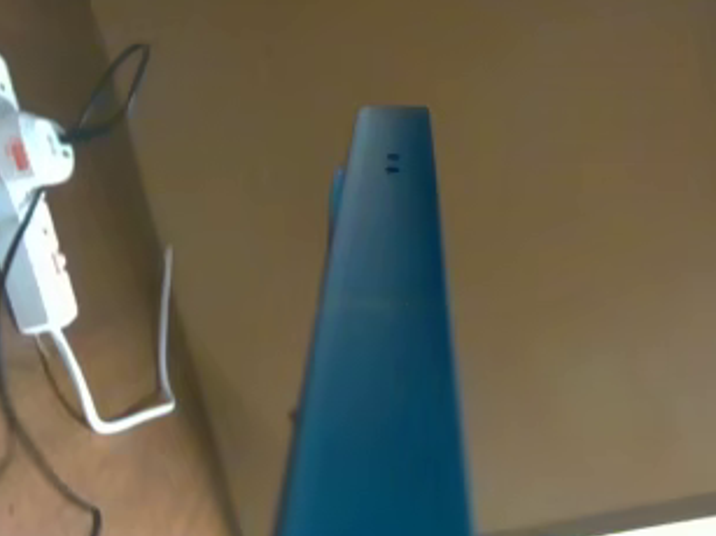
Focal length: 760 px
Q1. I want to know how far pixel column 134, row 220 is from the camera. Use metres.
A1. About 0.859 metres

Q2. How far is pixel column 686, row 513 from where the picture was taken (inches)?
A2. About 36.1 inches

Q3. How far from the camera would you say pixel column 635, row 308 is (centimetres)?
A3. About 89.8 centimetres

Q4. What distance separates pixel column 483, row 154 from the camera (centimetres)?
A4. About 89.5 centimetres

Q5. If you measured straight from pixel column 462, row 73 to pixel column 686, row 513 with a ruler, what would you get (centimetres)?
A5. About 61.0 centimetres

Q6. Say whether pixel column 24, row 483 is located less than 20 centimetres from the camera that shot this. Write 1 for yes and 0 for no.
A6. 0

